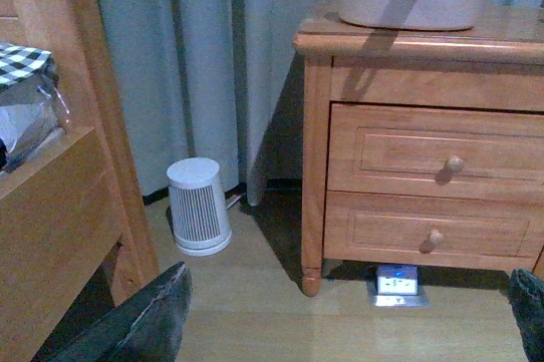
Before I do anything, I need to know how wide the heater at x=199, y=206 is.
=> ~11.9 cm.
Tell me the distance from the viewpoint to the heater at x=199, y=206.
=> ~85.5 cm.
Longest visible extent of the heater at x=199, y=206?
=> ~21.9 cm.
